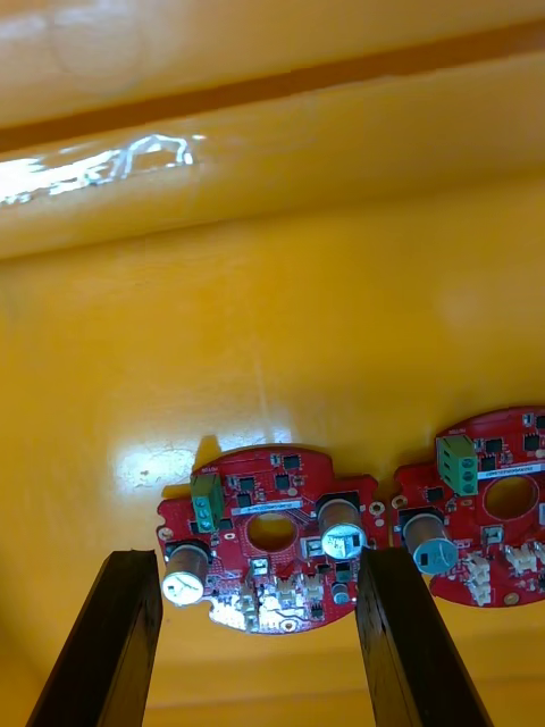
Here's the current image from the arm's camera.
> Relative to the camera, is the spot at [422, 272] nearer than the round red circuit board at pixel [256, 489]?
Yes.
